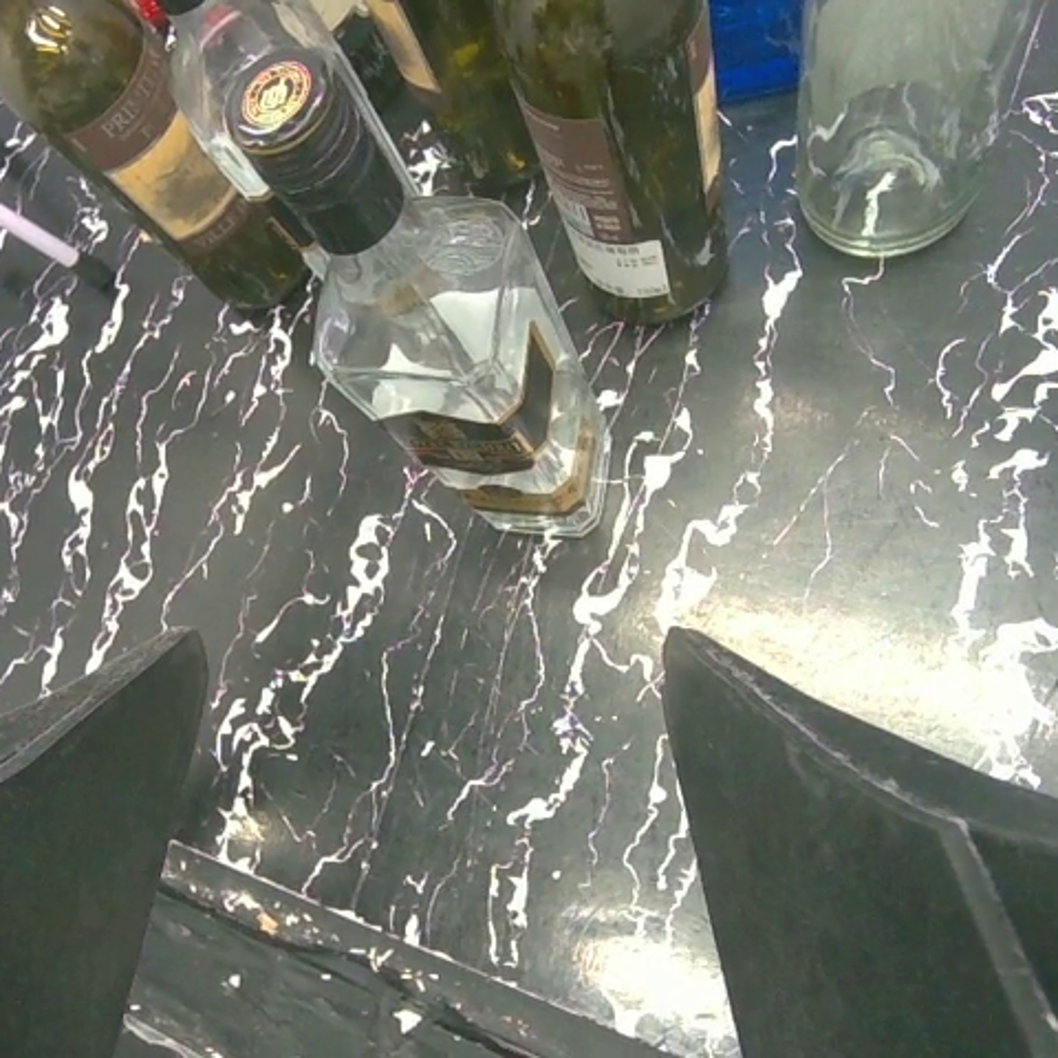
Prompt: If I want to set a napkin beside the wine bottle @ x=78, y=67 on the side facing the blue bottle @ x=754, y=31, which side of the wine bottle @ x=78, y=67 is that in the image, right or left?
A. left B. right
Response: B.

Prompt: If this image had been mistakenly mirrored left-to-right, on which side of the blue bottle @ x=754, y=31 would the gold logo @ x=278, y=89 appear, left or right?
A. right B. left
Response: A.

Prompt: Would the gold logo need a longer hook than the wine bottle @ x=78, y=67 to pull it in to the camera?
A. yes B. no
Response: B.

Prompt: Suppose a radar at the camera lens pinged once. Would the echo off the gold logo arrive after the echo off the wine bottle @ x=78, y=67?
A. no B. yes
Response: A.

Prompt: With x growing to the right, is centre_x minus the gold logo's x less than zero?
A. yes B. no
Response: B.

